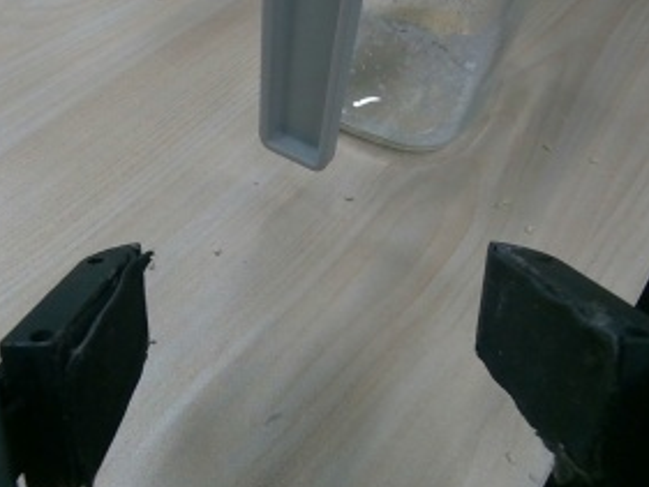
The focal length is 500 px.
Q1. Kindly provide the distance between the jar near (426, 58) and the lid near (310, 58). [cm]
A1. 9.2

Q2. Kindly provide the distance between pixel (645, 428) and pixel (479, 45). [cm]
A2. 16.6

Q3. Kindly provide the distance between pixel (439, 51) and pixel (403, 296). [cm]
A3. 10.5

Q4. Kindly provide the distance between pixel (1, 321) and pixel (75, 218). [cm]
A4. 3.8

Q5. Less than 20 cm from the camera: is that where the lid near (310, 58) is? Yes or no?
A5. yes

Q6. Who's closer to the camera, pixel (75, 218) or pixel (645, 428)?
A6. pixel (645, 428)

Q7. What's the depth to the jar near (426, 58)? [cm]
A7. 19.7

